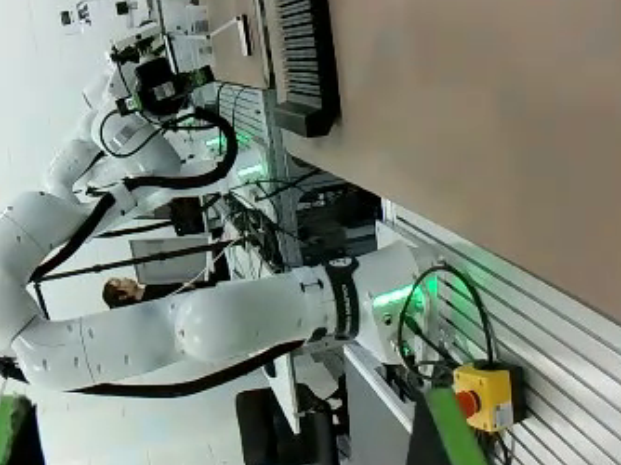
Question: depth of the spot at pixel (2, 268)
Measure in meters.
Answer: 0.967 meters

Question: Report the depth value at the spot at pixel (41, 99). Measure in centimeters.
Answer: 463.9 centimeters

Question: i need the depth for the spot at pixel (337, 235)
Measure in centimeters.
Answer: 253.2 centimeters

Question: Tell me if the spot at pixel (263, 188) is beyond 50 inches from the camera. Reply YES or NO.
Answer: YES

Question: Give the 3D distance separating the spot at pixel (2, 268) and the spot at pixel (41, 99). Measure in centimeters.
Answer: 410.8 centimeters

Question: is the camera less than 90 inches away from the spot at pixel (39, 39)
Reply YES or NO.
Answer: NO

